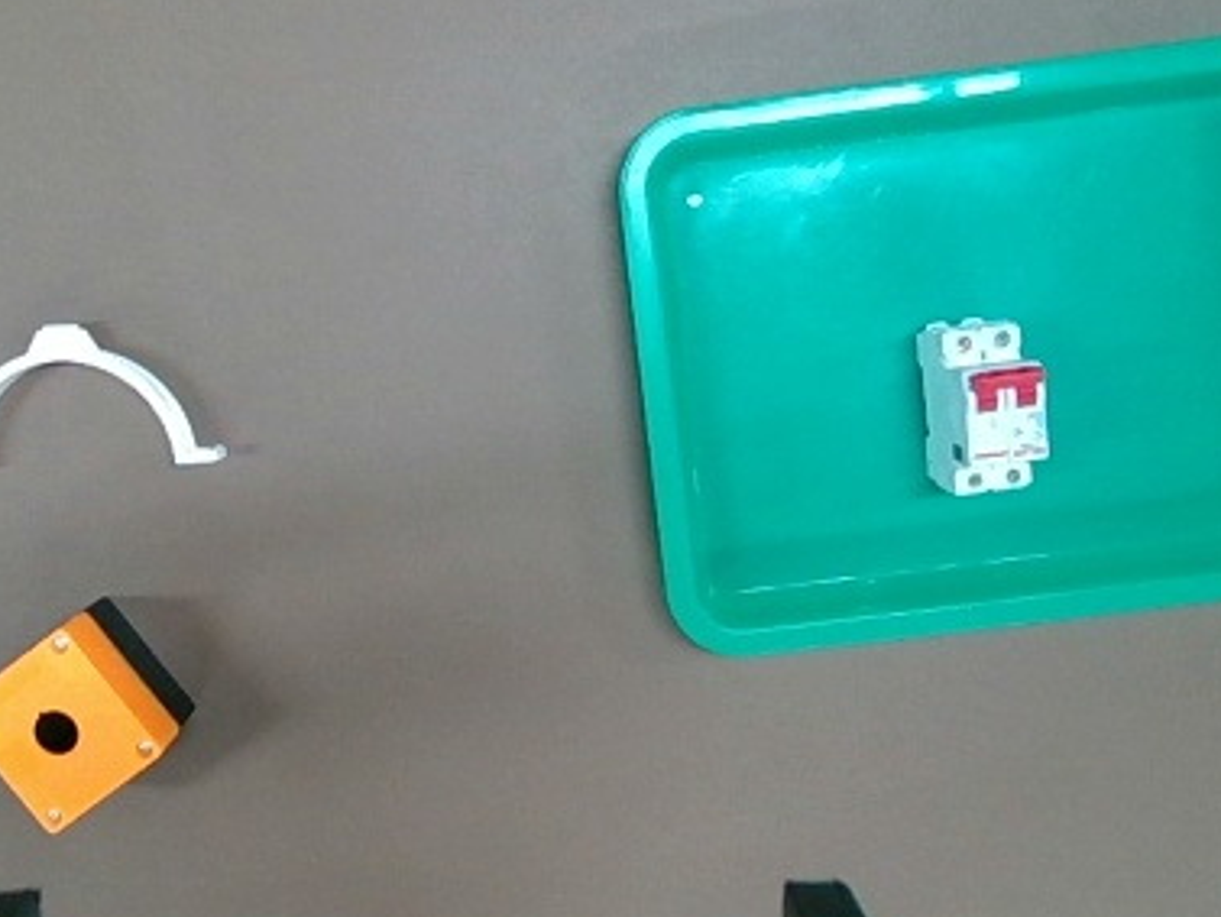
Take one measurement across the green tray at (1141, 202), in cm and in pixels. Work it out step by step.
Physical size ≈ 26.3 cm
Edges: (969, 71), (1037, 621)
Apparent size = √((1037 - 969)² + (621 - 71)²) = 554 px
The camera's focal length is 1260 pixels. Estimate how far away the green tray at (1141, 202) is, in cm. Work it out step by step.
Distance from the camera = focal length · physical size / apparent size = 1260 · 26.3 / 554 = 59.8 cm
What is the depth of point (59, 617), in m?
0.653
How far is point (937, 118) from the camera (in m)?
0.591
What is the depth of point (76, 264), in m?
0.627
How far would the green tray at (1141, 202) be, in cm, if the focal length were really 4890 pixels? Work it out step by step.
Distance from the camera = focal length · physical size / apparent size = 4890 · 26.3 / 554 = 232.1 cm
